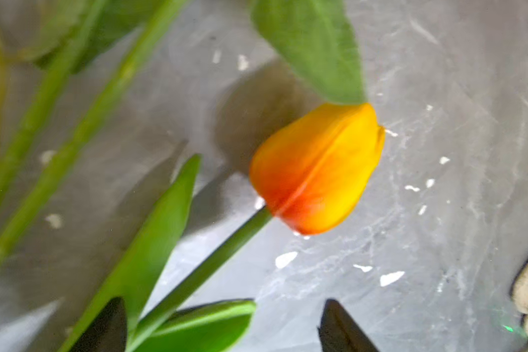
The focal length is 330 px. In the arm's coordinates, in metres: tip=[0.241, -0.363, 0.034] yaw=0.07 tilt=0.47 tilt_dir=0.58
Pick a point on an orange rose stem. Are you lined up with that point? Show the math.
Orange rose stem: at (237, 240)
Going straight down, the gripper lands at: (187, 261)
Gap right in the image ≈ 0.018 m
Gap up in the image ≈ 0.004 m
Image right, in the arm's axes = (cos(yaw), sin(yaw)) = (cos(0.07), sin(0.07)) = (0.998, 0.070)
Image up, in the arm's axes = (-sin(yaw), cos(yaw)) = (-0.070, 0.998)
Move = gap right · image right + gap up · image up = 0.018 · (0.998, 0.070) + 0.004 · (-0.070, 0.998) = (0.018, 0.005) m
New position = tip + move = (0.241, -0.363) + (0.018, 0.005) = (0.259, -0.358) m
Length of the move = √(0.018² + 0.005²) = 0.019 m
Lined up (within 0.02 m)? 0.019 < 0.02, so yes
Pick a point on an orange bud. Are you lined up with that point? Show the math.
Orange bud: at (313, 165)
Going straight down, the gripper lands at: (187, 261)
Gap right in the image ≈ 0.033 m
Gap up in the image ≈ 0.037 m
Image right, in the arm's axes = (cos(yaw), sin(yaw)) = (cos(0.07), sin(0.07)) = (0.998, 0.070)
Image up, in the arm's axes = (-sin(yaw), cos(yaw)) = (-0.070, 0.998)
Move = gap right · image right + gap up · image up = 0.033 · (0.998, 0.070) + 0.037 · (-0.070, 0.998) = (0.030, 0.039) m
New position = tip + move = (0.241, -0.363) + (0.030, 0.039) = (0.271, -0.324) m
Length of the move = √(0.030² + 0.039²) = 0.049 m
Lined up (within 0.02 m)? 0.049 ≥ 0.02, so no
